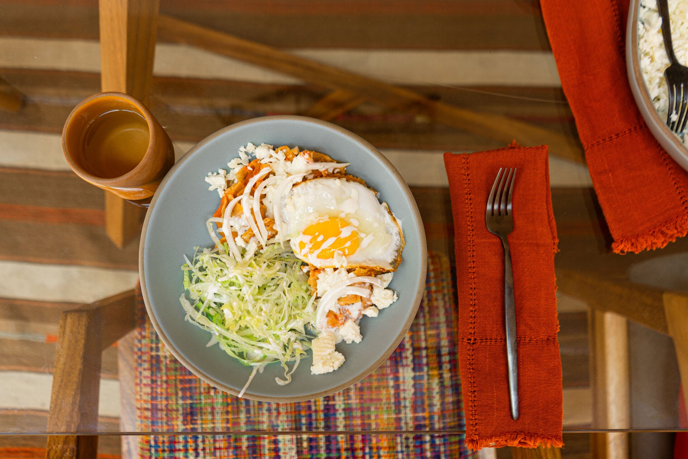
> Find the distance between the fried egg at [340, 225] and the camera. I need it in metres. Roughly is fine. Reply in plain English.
The fried egg at [340, 225] sits 0.36 m from the camera.
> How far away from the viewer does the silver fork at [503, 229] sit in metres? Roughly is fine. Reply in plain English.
Measured from the camera, the silver fork at [503, 229] is 0.39 m away.
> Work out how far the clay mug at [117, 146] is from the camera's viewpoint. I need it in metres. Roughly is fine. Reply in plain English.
Relative to the camera, the clay mug at [117, 146] sits at a depth of 0.37 m.
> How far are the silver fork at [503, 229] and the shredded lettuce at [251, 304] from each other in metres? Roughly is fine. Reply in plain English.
In the real scene, the silver fork at [503, 229] and the shredded lettuce at [251, 304] are separated by 0.22 m, point to point.
